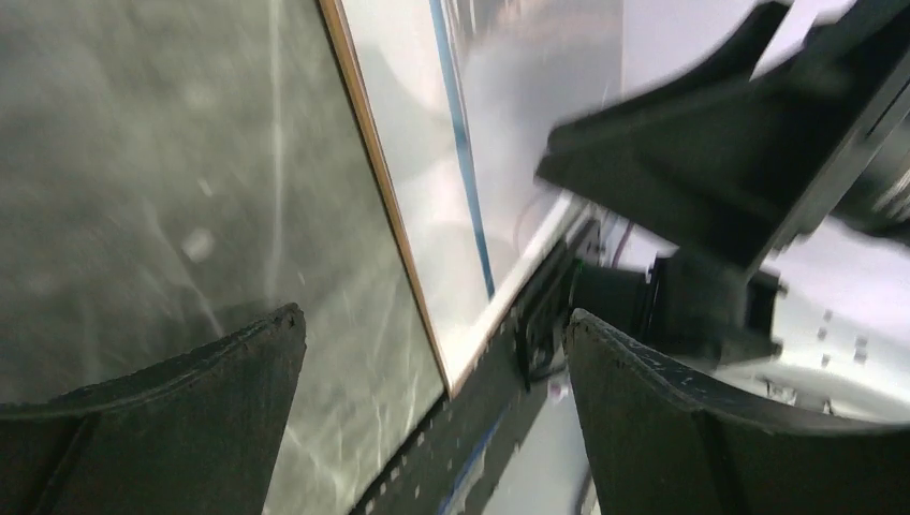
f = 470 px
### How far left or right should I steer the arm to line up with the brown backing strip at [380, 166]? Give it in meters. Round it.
About 0.02 meters left.

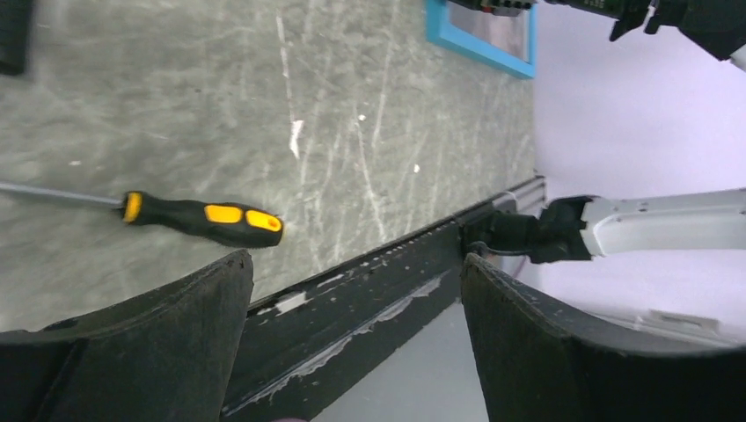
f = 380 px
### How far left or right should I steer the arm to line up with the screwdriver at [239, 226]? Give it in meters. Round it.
About 0.08 meters left.

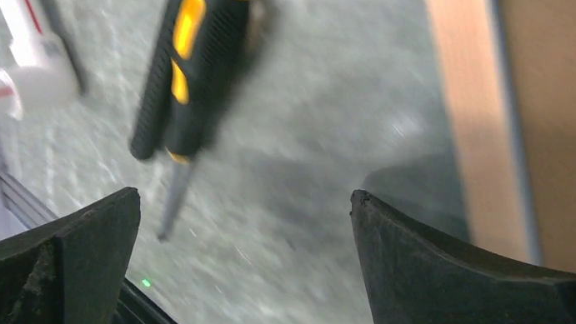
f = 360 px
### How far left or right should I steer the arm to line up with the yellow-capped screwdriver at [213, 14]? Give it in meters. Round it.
About 0.01 meters left.

